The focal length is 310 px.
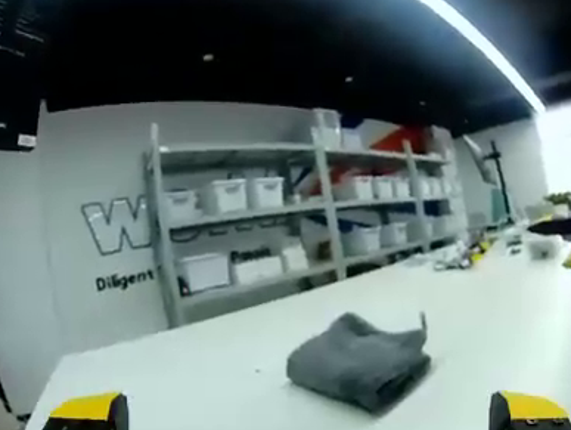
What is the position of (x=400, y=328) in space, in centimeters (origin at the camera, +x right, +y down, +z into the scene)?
(25.0, 24.2, 61.5)

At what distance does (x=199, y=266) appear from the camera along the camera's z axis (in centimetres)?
239.5

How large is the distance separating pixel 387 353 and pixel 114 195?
2.667 metres

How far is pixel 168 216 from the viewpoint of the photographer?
225.7cm

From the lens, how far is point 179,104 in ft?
9.725

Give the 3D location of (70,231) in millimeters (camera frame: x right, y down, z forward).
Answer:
(-1806, 68, 2175)

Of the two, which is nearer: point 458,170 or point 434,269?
point 434,269

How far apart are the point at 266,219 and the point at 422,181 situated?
2.236m

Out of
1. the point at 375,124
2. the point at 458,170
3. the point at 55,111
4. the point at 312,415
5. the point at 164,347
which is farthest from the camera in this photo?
the point at 458,170

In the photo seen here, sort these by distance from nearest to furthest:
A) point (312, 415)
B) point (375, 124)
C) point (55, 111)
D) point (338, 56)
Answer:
point (312, 415)
point (55, 111)
point (338, 56)
point (375, 124)

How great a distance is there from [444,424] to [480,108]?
19.025ft

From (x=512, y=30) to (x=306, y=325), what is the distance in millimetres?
4076

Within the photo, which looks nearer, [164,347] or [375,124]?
[164,347]

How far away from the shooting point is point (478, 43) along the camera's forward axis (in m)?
2.349

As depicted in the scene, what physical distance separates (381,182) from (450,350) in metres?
3.126

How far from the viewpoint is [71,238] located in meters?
2.170

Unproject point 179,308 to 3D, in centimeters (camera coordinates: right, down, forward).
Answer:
(-75.2, 62.9, 203.4)

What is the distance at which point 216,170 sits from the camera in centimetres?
299.3

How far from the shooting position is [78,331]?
203.7 centimetres

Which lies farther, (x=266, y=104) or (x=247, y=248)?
(x=266, y=104)

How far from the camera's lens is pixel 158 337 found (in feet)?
2.948

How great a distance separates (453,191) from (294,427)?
5.294 meters

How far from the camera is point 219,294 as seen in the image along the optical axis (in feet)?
7.712
